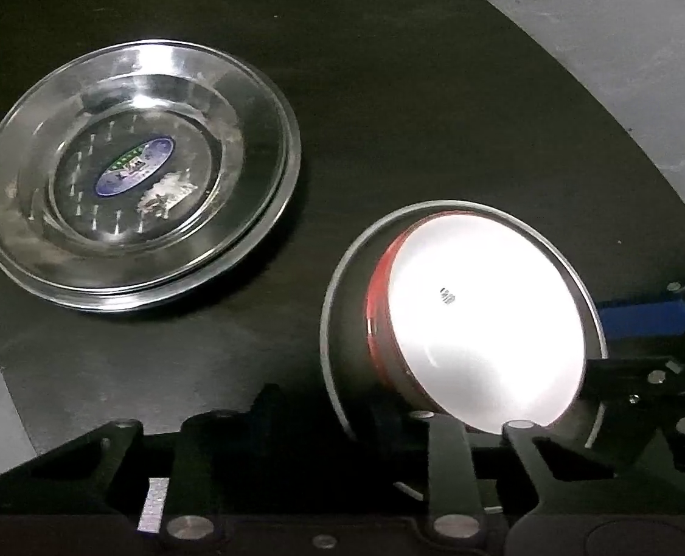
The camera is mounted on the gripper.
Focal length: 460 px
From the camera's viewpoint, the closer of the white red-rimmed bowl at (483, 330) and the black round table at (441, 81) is the white red-rimmed bowl.
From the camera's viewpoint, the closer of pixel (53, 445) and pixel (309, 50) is pixel (53, 445).
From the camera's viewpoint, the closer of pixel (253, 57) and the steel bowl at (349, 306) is the steel bowl at (349, 306).
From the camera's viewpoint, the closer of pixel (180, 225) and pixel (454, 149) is pixel (180, 225).
